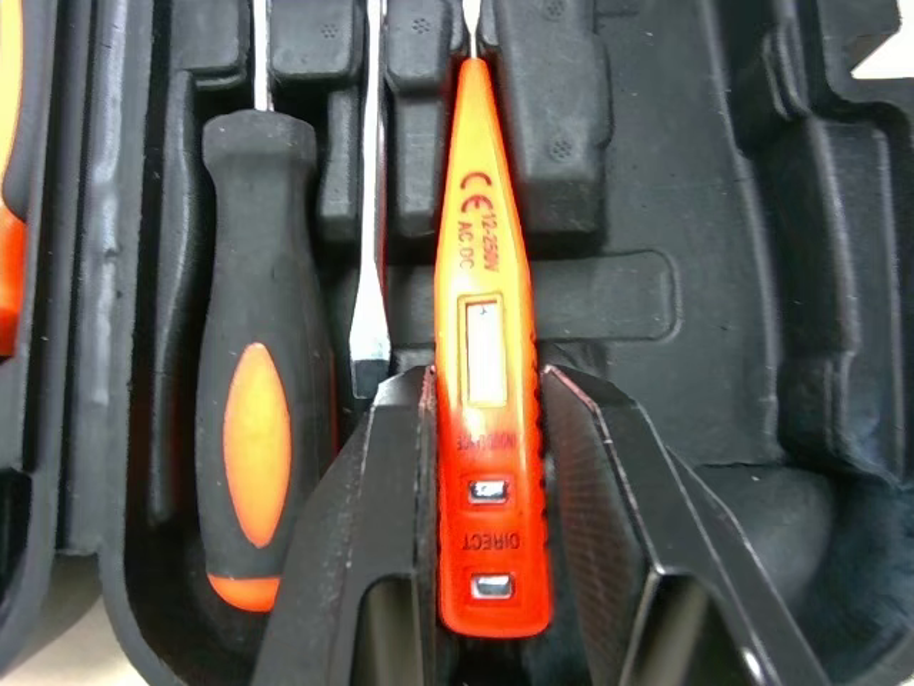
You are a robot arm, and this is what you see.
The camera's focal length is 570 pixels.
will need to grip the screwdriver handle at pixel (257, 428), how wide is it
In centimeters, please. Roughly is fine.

2 cm

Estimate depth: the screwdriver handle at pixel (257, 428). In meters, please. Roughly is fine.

0.09 m

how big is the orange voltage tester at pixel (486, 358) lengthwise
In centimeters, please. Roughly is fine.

10 cm

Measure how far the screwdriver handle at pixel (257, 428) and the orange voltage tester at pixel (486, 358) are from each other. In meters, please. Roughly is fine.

0.04 m

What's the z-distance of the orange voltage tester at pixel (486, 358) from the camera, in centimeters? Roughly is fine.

10 cm

